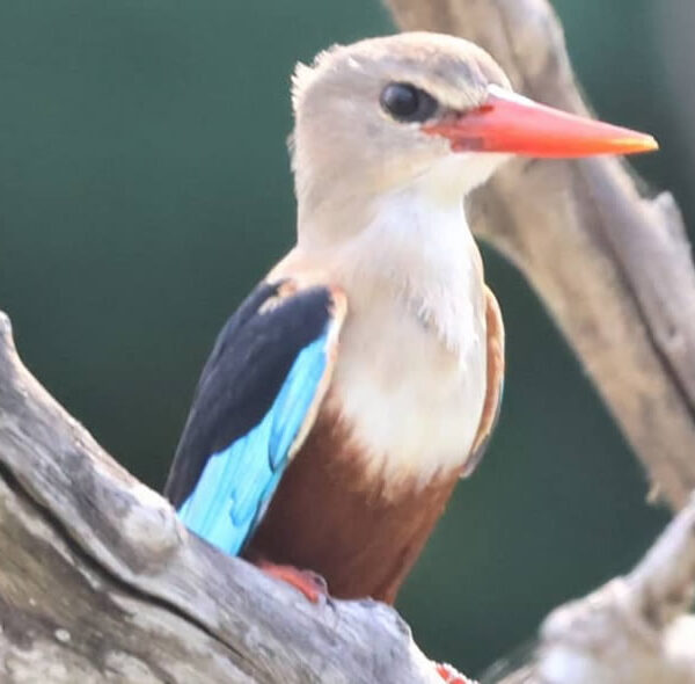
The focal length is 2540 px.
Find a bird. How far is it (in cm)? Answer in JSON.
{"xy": [368, 320], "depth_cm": 46.7}
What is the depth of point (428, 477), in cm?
47.1
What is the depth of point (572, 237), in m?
0.57
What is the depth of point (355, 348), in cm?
46.4
